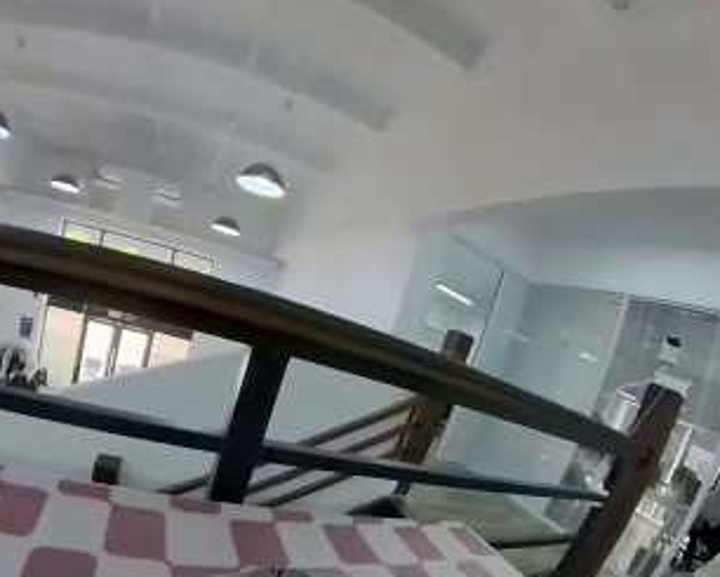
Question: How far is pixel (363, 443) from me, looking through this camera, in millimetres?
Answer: The depth is 2168 mm.

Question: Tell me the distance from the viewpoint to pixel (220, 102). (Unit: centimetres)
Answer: Roughly 432.7 cm from the viewpoint.

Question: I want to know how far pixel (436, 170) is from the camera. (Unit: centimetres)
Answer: The camera is 340.7 cm from pixel (436, 170).

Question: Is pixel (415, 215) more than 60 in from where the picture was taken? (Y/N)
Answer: Y

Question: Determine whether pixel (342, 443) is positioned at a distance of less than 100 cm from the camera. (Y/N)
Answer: N

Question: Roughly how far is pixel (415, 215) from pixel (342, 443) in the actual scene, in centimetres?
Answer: About 227.9 cm.

